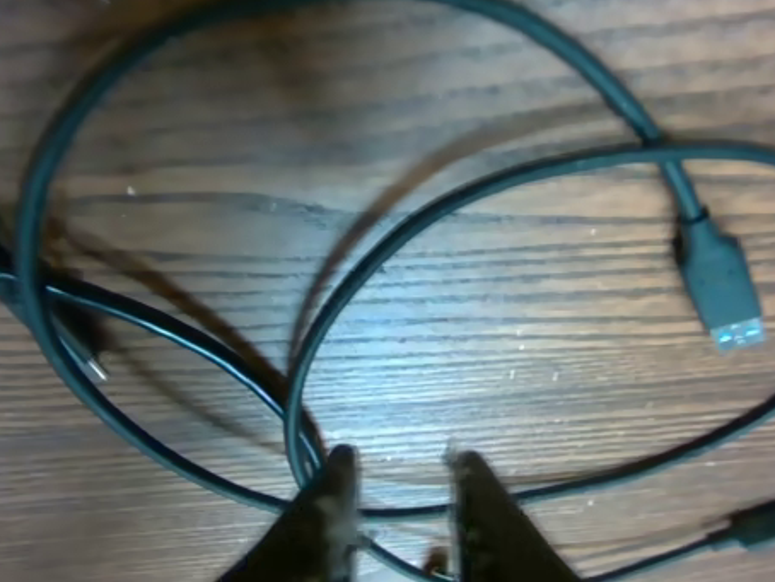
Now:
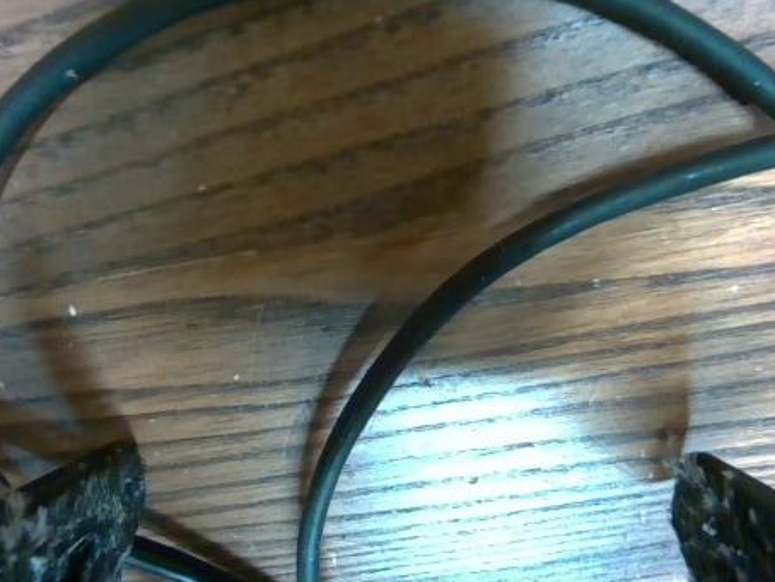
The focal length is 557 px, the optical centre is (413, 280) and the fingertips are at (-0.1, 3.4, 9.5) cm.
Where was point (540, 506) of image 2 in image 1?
[445, 361]
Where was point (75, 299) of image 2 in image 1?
[135, 183]
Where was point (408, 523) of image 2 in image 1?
[354, 367]
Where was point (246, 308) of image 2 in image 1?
[263, 204]
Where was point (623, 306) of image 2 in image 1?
[521, 233]
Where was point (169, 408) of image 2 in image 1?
[197, 269]
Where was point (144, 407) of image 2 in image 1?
[178, 266]
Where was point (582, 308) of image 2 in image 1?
[493, 231]
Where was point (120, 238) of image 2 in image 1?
[174, 145]
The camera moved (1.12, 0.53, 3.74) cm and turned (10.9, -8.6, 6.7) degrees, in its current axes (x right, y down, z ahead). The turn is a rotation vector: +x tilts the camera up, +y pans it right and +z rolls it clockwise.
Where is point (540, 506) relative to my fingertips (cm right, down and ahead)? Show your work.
Same point in image 1: (445, 361)
Lens distortion: small
With the camera's turn undone = (445, 361) rotated by (-10.9, 8.6, -6.7) degrees = (550, 467)
Parallax in y = 467 − 506 = -39 px
Pixels from centre = 467 − 280 = 187 px
Depth = (focal length × move down − pixels from centre × move ahead) / parallax = (557 × 0.53 − 187 × 3.74) / (-39) = (295.21 − 699.38) / (-39) = -404.17 / (-39) = 10.4 cm
Right of the camera = (x − centre x) × depth / focal length = (540 − 413) × 10.4 / 557 = 2.4 cm
Down from the camera = (y − centre y) × depth / focal length = (506 − 280) × 10.4 / 557 = 4.2 cm
Offset = (right, down, depth) − fingertips = (2.4, 4.2, 10.4) − (-0.1, 3.4, 9.5) = (2.5, 0.8, 0.9) cm
Between the fingers? maybe
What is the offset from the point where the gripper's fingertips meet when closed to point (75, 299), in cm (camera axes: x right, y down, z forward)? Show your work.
Same point in image 1: (135, 183)
Lens distortion: small
With the camera's turn undone = (135, 183) rotated by (-10.9, 8.6, -6.7) degrees = (232, 318)
Parallax in x = 232 − 75 = 157 px
Pixels from centre = 232 − 413 = -181 px
Depth = (focal length × move right − pixels from centre × move ahead) / parallax = (557 × 1.12 − (-181) × 3.74) / 157 = (623.84 − (-676.94)) / 157 = 1300.78 / 157 = 8.3 cm
Right of the camera = (x − centre x) × depth / focal length = (75 − 413) × 8.3 / 557 = -5.0 cm
Down from the camera = (y − centre y) × depth / focal length = (299 − 280) × 8.3 / 557 = 0.3 cm
Offset = (right, down, depth) − fingertips = (-5.0, 0.3, 8.3) − (-0.1, 3.4, 9.5) = (-4.9, -3.1, -1.2) cm
Between the fingers? no
